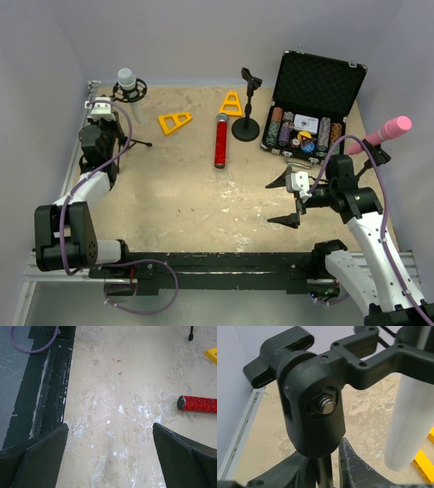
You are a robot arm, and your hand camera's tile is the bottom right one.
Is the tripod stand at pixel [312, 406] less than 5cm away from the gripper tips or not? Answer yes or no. No
